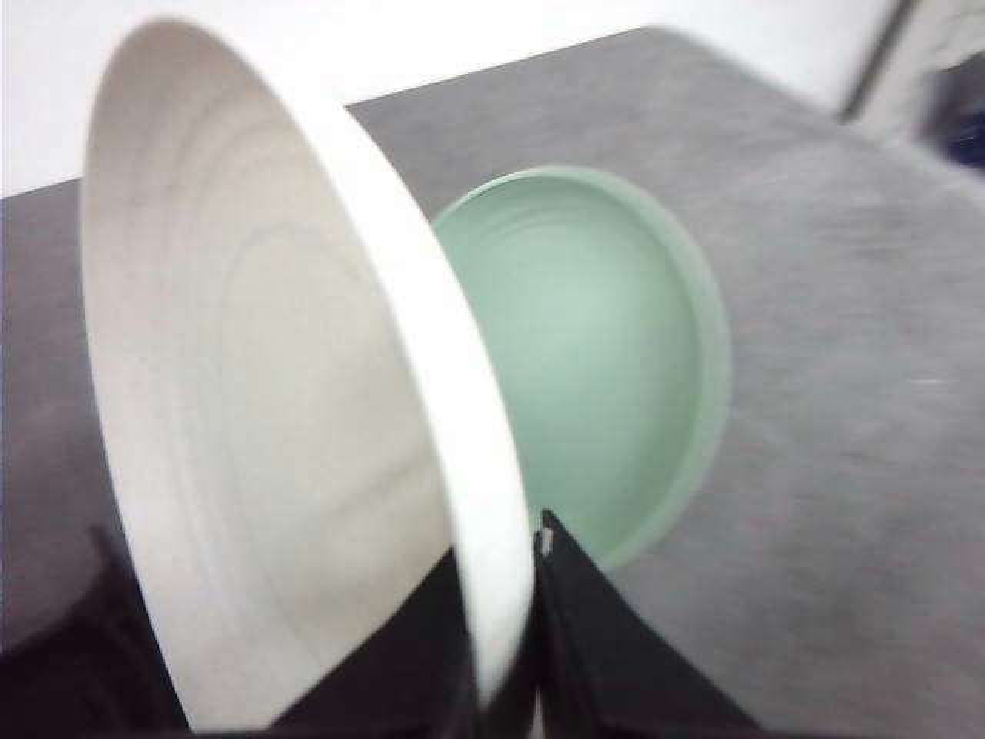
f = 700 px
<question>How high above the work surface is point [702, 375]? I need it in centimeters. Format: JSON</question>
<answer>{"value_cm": 13.5}</answer>
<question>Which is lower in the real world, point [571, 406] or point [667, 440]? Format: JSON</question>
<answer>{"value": "point [571, 406]"}</answer>
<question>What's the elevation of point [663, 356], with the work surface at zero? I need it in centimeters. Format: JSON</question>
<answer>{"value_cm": 12.4}</answer>
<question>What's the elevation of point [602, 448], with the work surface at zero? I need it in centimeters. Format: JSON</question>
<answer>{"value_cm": 7.1}</answer>
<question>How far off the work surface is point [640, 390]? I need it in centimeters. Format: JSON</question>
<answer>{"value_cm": 10.2}</answer>
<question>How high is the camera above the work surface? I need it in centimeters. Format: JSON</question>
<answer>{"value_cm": 35.5}</answer>
